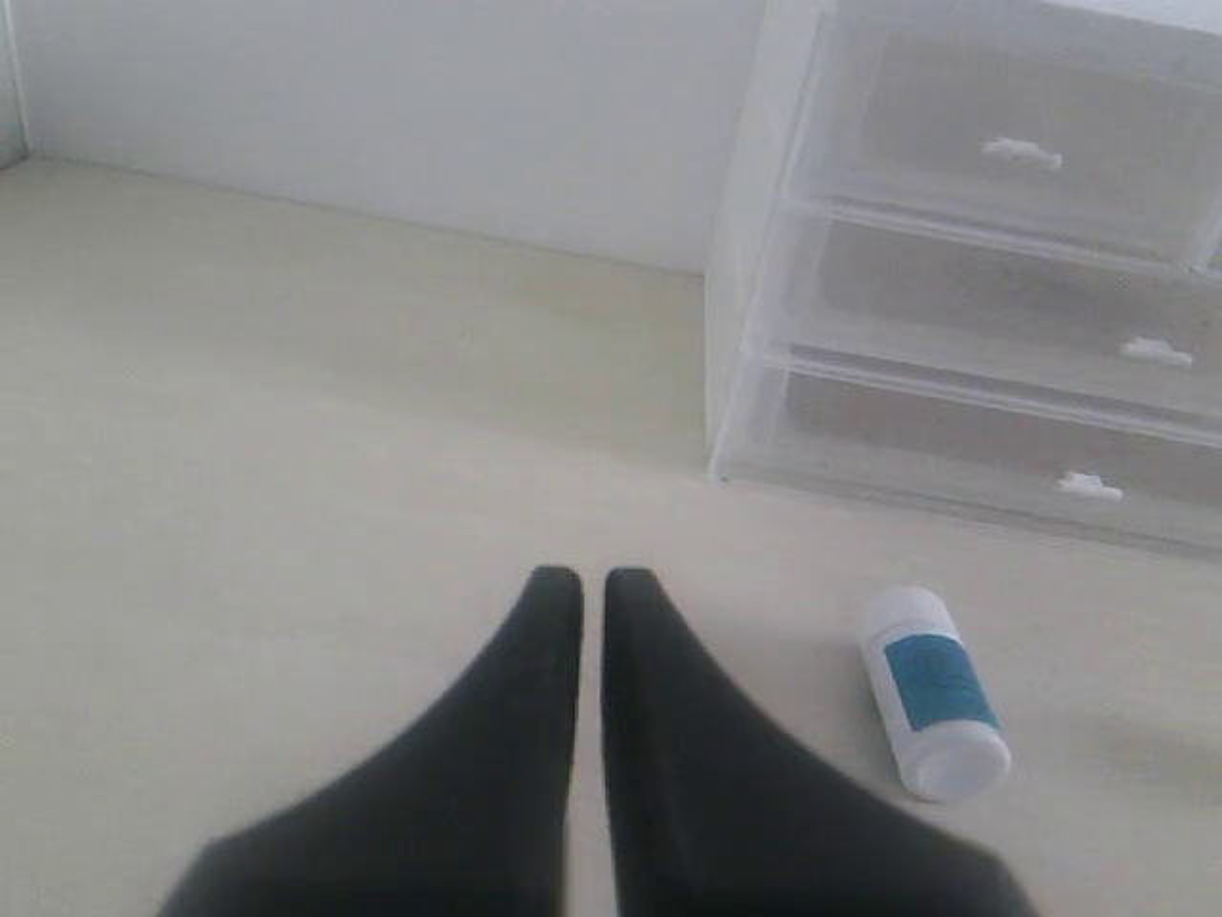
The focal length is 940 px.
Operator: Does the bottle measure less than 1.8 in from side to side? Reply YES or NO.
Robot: YES
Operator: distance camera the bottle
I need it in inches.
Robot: 12.5
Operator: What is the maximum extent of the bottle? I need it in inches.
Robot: 3.1
